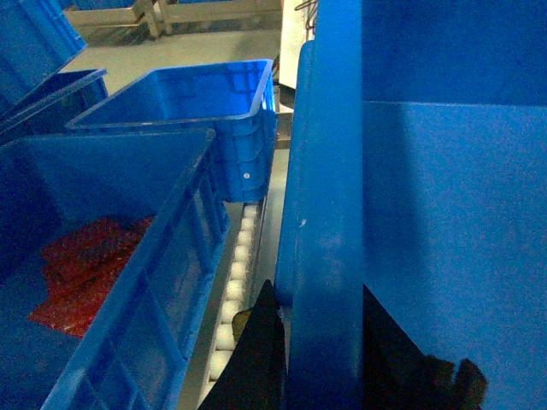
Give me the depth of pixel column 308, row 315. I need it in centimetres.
7.4 centimetres
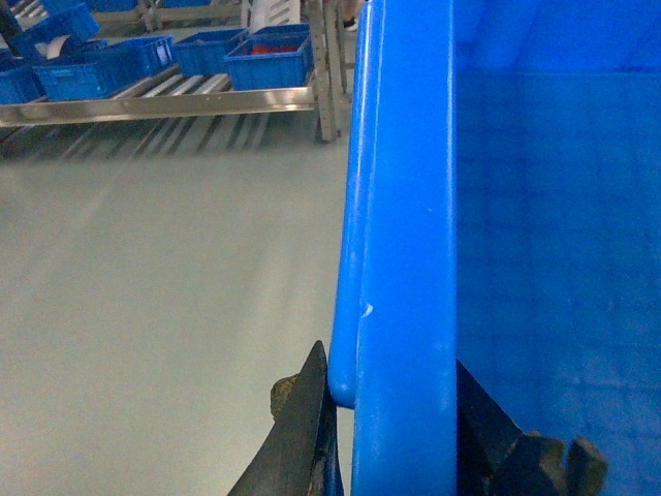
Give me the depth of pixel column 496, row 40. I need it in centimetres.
23.3 centimetres
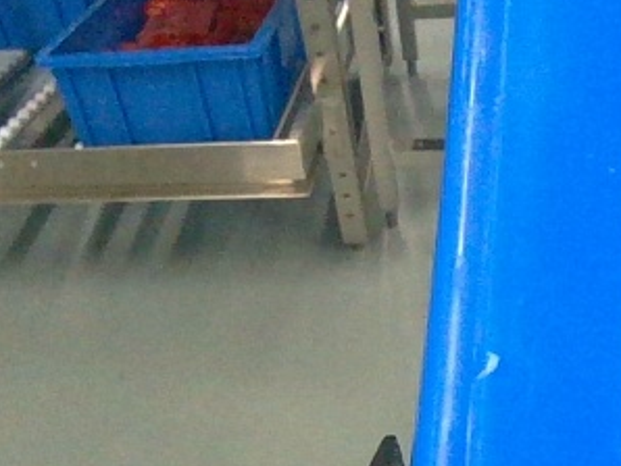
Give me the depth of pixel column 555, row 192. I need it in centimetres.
7.2 centimetres
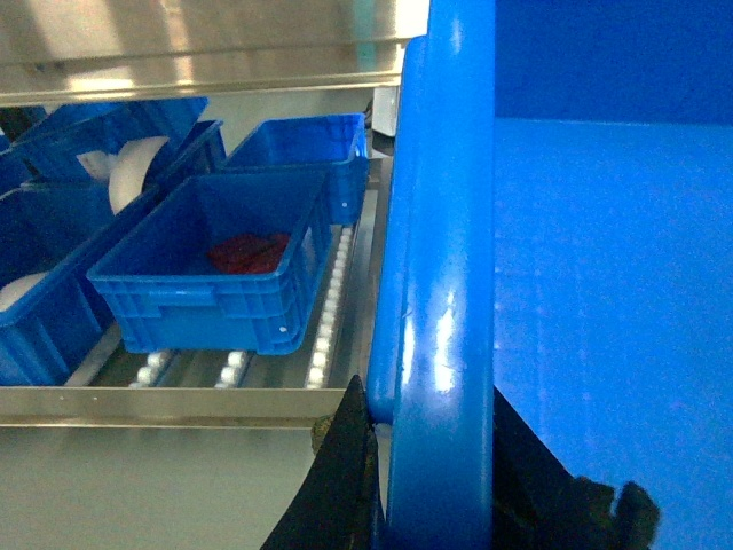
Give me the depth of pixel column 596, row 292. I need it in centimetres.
24.4 centimetres
